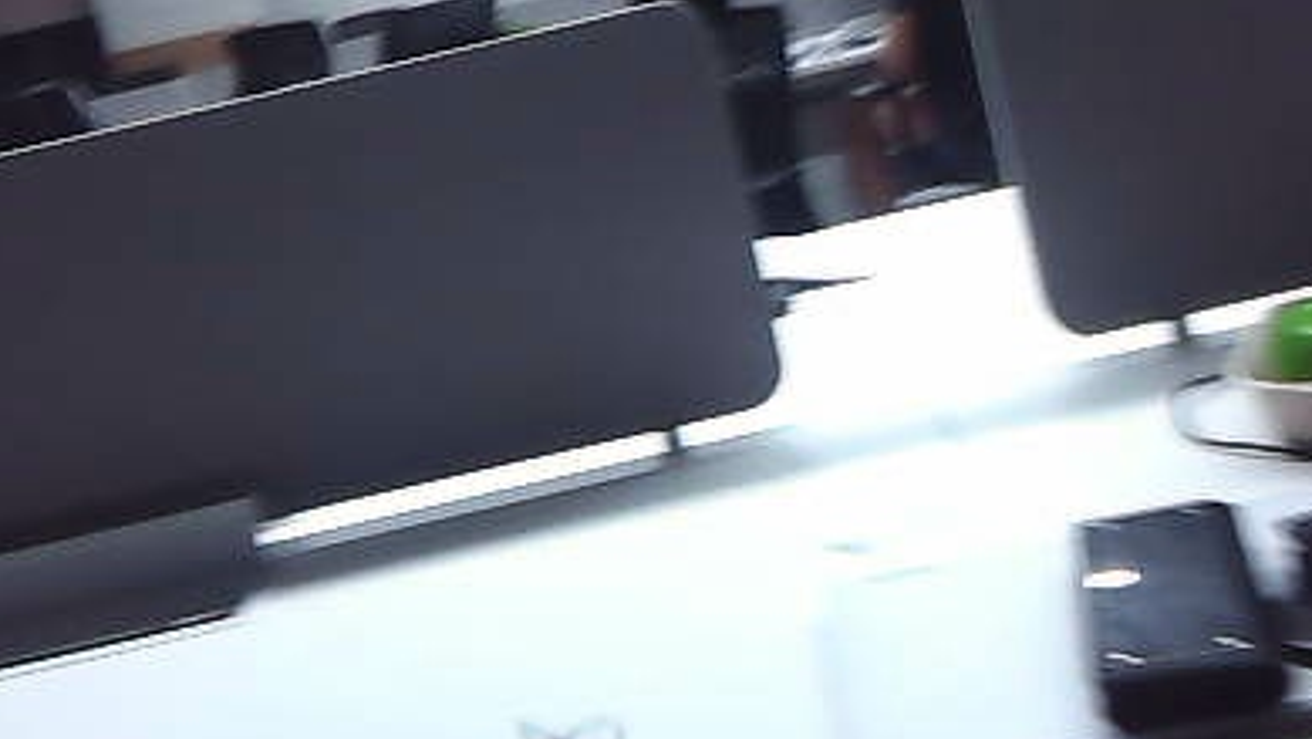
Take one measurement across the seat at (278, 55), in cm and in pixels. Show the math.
Physical size ≈ 21.4 cm
Edges: (237, 64), (326, 46)
Size in the image = √((326 - 237)² + (64 - 46)²) = 91 px
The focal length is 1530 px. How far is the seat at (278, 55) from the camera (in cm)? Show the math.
Distance = focal length × physical size / size in the image = 1530 × 21.4 / 91 = 359.8 cm
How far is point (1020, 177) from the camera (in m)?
1.19
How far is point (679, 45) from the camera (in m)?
1.15
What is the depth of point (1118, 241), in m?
1.20
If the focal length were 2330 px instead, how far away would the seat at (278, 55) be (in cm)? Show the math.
Distance = focal length × physical size / size in the image = 2330 × 21.4 / 91 = 547.9 cm
